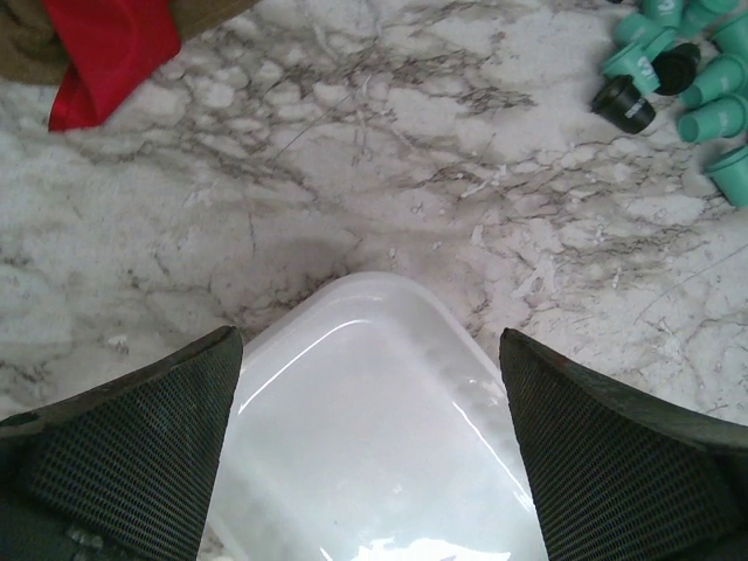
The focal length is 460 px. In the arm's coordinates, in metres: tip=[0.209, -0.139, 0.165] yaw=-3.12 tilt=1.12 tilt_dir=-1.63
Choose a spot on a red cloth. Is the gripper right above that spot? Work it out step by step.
Red cloth: pixel (118, 41)
Where the gripper would land: (326, 366)
Error right in the picture ≈ -0.142 m
Error up in the picture ≈ 0.203 m
Picture right, in the arm's axes = (cos(yaw), sin(yaw)) = (cos(-3.12), sin(-3.12)) = (-1.000, -0.022)
Picture up, in the arm's axes = (-sin(yaw), cos(yaw)) = (0.022, -1.000)
Move = error right × picture right + error up × picture up = -0.142 × (-1.000, -0.022) + 0.203 × (0.022, -1.000) = (0.146, -0.200) m
Goal = tip + move = (0.209, -0.139) + (0.146, -0.200) = (0.355, -0.339) m
Length of the move = √(0.146² + (-0.200)²) = 0.248 m
Lined up (within 0.02 m)? 0.248 ≥ 0.02, so no
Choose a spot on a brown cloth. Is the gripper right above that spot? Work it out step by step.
Brown cloth: pixel (32, 52)
Where the gripper would land: (326, 366)
Error right in the picture ≈ -0.202 m
Error up in the picture ≈ 0.203 m
Picture right, in the arm's axes = (cos(yaw), sin(yaw)) = (cos(-3.12), sin(-3.12)) = (-1.000, -0.022)
Picture up, in the arm's axes = (-sin(yaw), cos(yaw)) = (0.022, -1.000)
Move = error right × picture right + error up × picture up = -0.202 × (-1.000, -0.022) + 0.203 × (0.022, -1.000) = (0.206, -0.199) m
Goal = tip + move = (0.209, -0.139) + (0.206, -0.199) = (0.415, -0.338) m
Length of the move = √(0.206² + (-0.199)²) = 0.286 m
Lined up (within 0.02 m)? 0.286 ≥ 0.02, so no
